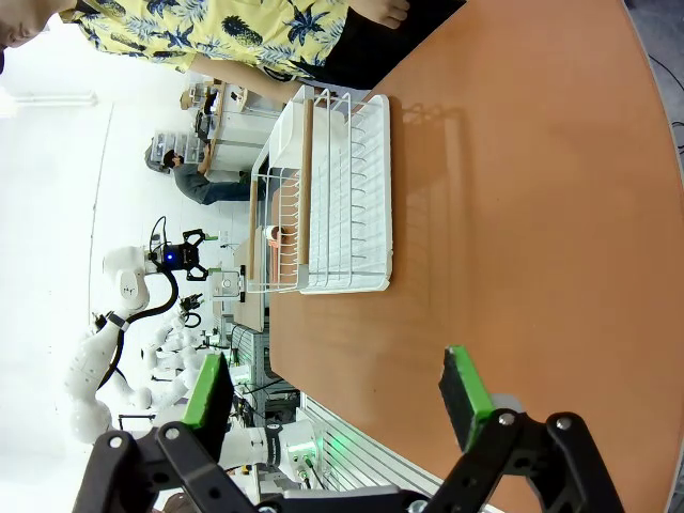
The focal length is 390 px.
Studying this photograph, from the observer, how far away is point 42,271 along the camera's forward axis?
2905mm

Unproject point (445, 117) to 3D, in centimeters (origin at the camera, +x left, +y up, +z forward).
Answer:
(-14.0, 20.1, 49.1)

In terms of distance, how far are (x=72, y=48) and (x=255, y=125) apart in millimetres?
2081

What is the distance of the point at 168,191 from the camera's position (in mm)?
3486

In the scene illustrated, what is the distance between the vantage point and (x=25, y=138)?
2.882 meters

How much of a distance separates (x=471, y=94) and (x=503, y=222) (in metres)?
0.177

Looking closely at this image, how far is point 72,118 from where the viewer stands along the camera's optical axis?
3123 millimetres

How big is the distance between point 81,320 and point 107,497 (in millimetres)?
3845

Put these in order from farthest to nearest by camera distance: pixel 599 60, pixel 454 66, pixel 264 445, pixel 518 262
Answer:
pixel 264 445, pixel 454 66, pixel 518 262, pixel 599 60

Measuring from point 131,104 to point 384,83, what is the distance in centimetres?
379.4

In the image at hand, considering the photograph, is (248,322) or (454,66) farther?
(248,322)

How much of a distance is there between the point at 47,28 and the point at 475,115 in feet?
12.757

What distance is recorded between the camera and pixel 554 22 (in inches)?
11.85

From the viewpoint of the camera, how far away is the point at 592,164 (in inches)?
10.96

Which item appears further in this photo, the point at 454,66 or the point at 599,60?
the point at 454,66

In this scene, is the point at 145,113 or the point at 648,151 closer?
the point at 648,151

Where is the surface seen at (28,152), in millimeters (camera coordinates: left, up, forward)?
(3217, 1144, 2897)

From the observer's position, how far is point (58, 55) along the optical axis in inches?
101.53

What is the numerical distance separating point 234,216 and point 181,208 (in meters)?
0.544

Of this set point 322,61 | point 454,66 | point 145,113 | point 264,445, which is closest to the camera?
point 454,66

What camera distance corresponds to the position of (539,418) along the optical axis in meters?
0.313

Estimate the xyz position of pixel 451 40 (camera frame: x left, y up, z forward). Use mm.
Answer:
(-154, 317, 470)

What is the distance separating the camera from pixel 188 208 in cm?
355.7
